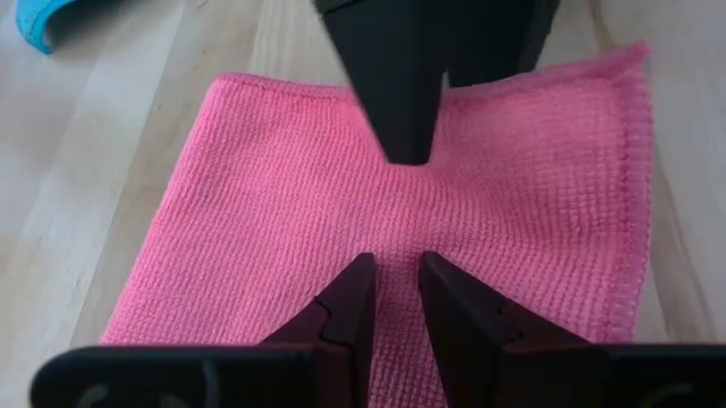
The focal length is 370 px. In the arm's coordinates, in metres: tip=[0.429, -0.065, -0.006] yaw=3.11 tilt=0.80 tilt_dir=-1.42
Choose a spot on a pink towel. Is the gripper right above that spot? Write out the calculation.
Pink towel: pixel (288, 198)
Spot straight below the gripper: (400, 272)
Gap right in the picture ≈ -0.038 m
Gap up in the picture ≈ 0.029 m
Picture right, in the arm's axes = (cos(yaw), sin(yaw)) = (cos(3.11), sin(3.11)) = (-1.000, 0.032)
Picture up, in the arm's axes = (-sin(yaw), cos(yaw)) = (-0.032, -1.000)
Move = gap right · picture right + gap up · picture up = -0.038 · (-1.000, 0.032) + 0.029 · (-0.032, -1.000) = (0.037, -0.030) m
Goal = tip + move = (0.429, -0.065) + (0.037, -0.030) = (0.466, -0.095) m
Distance to move = √(0.037² + (-0.030)²) = 0.048 m
Lined up (within 0.02 m)? 0.048 ≥ 0.02, so no
